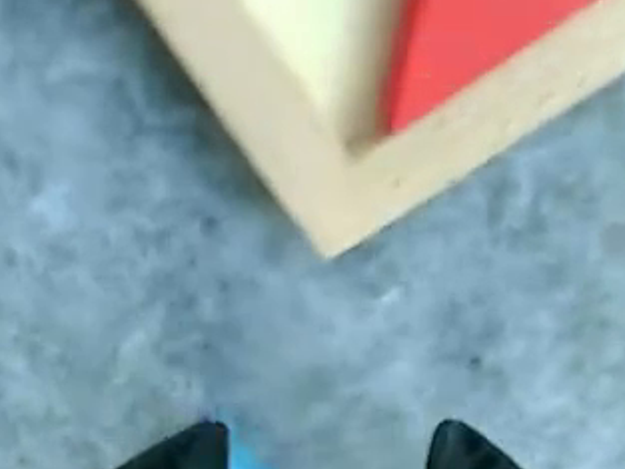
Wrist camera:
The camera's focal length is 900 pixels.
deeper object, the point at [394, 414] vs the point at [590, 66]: the point at [394, 414]
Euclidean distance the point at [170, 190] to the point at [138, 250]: 1.0cm
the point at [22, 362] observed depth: 12.5cm
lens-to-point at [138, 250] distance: 12.2cm
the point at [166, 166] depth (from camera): 11.8cm
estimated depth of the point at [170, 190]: 11.9cm
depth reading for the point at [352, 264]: 12.4cm
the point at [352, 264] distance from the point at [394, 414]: 2.4cm
